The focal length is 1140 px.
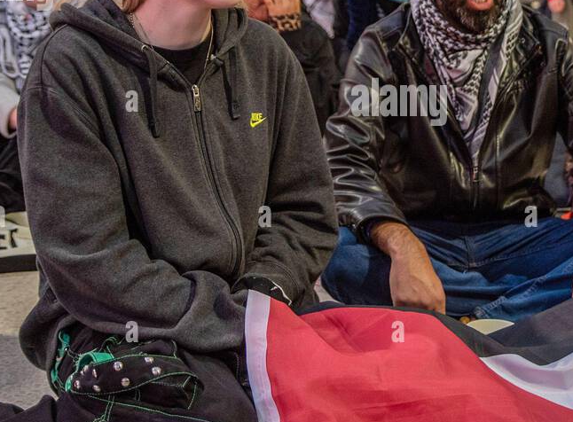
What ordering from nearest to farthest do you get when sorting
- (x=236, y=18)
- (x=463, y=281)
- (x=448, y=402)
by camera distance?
(x=448, y=402), (x=236, y=18), (x=463, y=281)

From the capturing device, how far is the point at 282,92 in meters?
2.74

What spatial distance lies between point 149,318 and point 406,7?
5.47ft

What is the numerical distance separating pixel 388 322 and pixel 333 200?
1.39ft

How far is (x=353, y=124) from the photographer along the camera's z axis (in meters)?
3.43

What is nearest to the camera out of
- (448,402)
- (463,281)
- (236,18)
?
(448,402)

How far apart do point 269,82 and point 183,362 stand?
72cm

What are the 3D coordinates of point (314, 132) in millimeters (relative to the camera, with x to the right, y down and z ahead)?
(68, -191, 2793)

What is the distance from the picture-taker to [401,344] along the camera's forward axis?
95.5 inches

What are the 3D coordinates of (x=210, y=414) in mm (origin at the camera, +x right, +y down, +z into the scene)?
(-146, 398, 2299)

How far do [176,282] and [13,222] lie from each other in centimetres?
295

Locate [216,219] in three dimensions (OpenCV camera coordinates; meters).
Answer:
(-0.15, 0.02, 2.54)

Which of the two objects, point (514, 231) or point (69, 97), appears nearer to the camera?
point (69, 97)

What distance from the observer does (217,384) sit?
7.74ft

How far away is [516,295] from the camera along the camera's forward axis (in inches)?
129

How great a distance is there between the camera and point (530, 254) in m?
3.37

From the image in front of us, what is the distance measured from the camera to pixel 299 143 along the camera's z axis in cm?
277

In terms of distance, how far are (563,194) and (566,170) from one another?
19.4 inches

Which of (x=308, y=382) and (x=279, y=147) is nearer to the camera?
(x=308, y=382)

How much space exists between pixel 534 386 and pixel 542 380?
34 mm

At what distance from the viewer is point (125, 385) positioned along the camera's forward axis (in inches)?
90.2

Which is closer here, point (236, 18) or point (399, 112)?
point (236, 18)

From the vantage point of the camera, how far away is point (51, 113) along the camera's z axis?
238 centimetres
